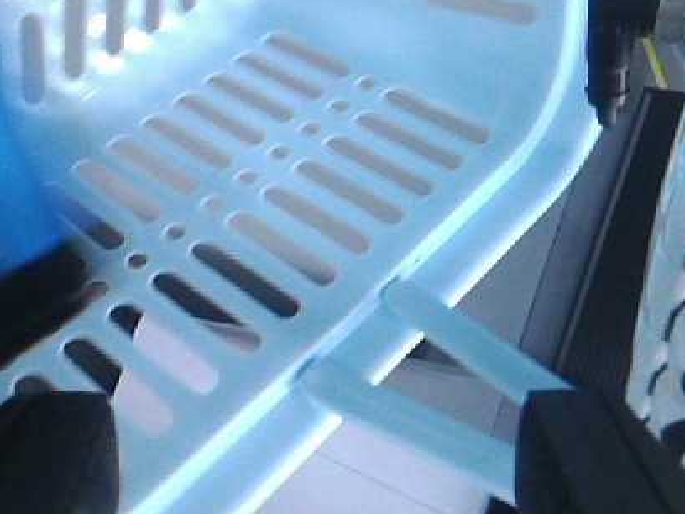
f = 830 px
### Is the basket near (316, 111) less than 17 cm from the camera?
no

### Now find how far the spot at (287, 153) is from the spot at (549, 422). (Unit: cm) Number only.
22.3

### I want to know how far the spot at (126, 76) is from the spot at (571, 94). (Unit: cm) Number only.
17.1

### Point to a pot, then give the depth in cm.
not in view

